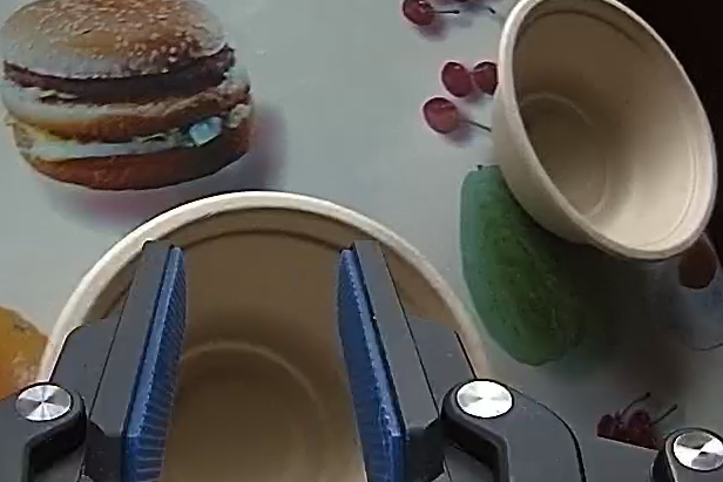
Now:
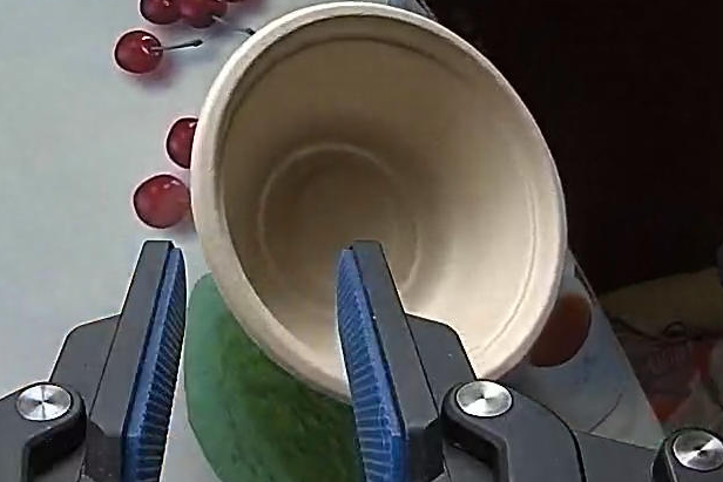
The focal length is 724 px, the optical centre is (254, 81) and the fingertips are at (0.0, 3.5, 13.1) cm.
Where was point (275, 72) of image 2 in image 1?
[532, 29]
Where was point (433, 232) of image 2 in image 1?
[620, 170]
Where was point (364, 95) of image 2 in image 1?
[581, 61]
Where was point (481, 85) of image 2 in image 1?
[664, 65]
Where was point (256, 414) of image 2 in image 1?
[505, 277]
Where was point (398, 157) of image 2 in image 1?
[597, 113]
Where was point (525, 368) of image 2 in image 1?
[676, 282]
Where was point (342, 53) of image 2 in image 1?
[572, 25]
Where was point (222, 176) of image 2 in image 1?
[514, 92]
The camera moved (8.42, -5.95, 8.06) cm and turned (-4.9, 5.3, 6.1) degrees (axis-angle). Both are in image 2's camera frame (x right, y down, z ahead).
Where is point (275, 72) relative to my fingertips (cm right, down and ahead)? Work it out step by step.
In image 1: (532, 29)
Lens distortion: too large to triangulate
Estimated depth ≈ 22.8 cm
Right of the camera = (x - centre x) × depth / focal length = (275 - 254) × 22.8 / 724 = 0.7 cm
Down from the camera = (y - centre y) × depth / focal length = (72 - 81) × 22.8 / 724 = -0.3 cm
From the fingertips = (right, down, depth) - fingertips = (0.7, -0.3, 22.8) - (0.0, 3.5, 13.1) = (0.7, -3.8, 9.7) cm
Between the fingers? no
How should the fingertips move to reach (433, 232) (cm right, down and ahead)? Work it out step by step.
In image 1: (620, 170)
Lens distortion: large, but it has little effect on this depth
With the camera's turn undone = (620, 170) rotated by (4.9, -5.3, -6.1) degrees = (542, 71)
Disparity in y = 71 - 232 = -161 px
Pixels from centre = 71 - 81 = -10 px
Depth = (focal length × move down - pixels from centre × move ahead) / disparity = (724 × (-5.95) - (-10) × 8.06) / (-161) = (-4307.8 - (-80.6)) / (-161) = -4227.2 / (-161) = 26.3 cm
Right of the camera ≈ 6.7 cm
Down from the camera ≈ 5.7 cm
From the fingertips = (right, down, depth) - fingertips = (6.7, 5.7, 26.3) - (0.0, 3.5, 13.1) = (6.7, 2.2, 13.2) cm
Between the fingers? no
